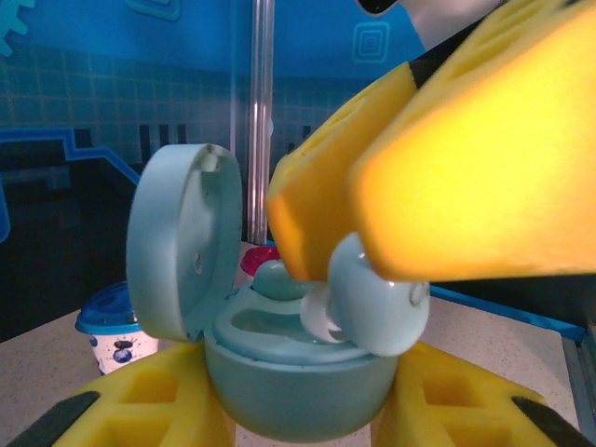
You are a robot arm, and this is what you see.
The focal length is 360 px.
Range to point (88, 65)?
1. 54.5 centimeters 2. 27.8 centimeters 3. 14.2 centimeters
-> 1.
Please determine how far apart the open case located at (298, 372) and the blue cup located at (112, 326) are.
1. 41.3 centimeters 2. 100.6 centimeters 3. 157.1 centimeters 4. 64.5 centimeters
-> 1.
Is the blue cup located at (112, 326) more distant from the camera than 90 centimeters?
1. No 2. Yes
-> 1.
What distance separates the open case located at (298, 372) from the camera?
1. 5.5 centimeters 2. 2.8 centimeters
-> 1.
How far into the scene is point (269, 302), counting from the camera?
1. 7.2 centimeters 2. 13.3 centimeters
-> 1.
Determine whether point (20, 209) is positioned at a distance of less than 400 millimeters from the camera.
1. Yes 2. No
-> 2.
